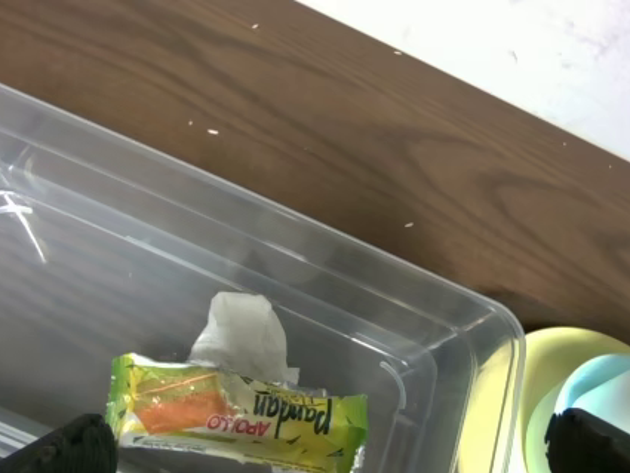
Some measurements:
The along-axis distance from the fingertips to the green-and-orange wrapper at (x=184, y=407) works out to 11.6 centimeters.
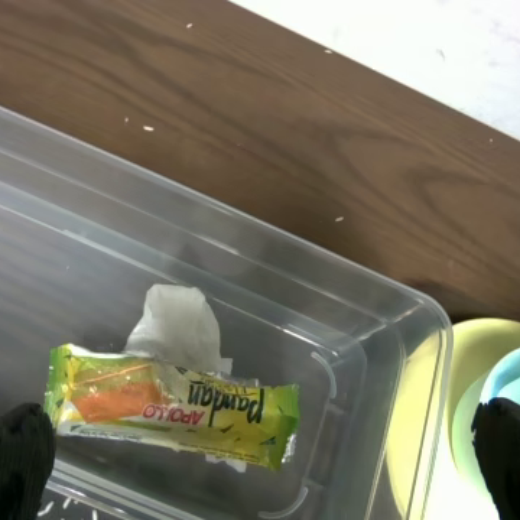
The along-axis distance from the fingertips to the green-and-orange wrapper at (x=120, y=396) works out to 11.6 centimeters.
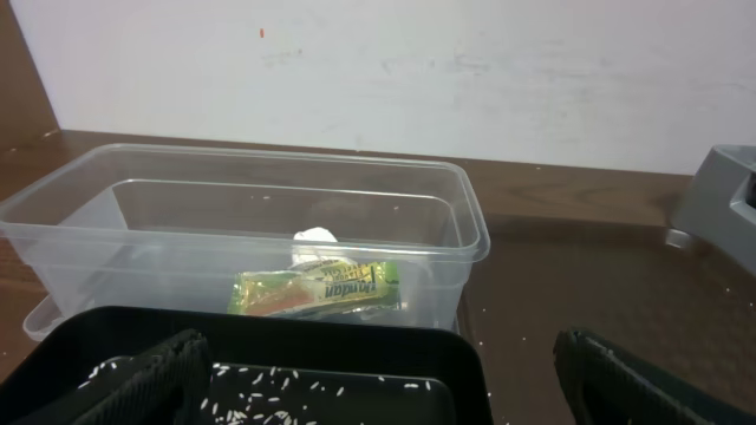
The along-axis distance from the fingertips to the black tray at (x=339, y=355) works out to 12.8 centimeters.
